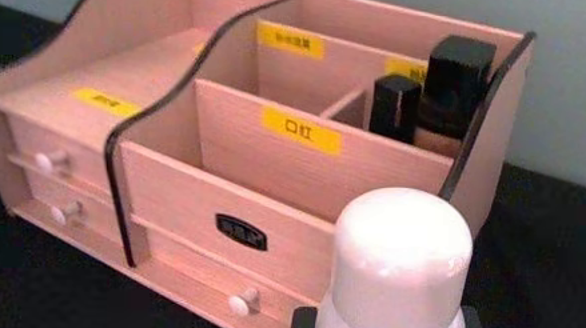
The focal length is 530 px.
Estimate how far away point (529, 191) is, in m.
0.414
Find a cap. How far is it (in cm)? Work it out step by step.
Position in the image: (403, 244)
Edge pixels: (334, 261), (466, 269)
Size in the image = √((466 − 334)² + (269 − 261)²) = 132 px
Physical size ≈ 3.1 cm
Depth = focal length × physical size ÷ size in the image = 530 × 3.1 ÷ 132 = 12.4 cm
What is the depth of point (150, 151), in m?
0.264
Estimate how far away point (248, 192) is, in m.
0.240
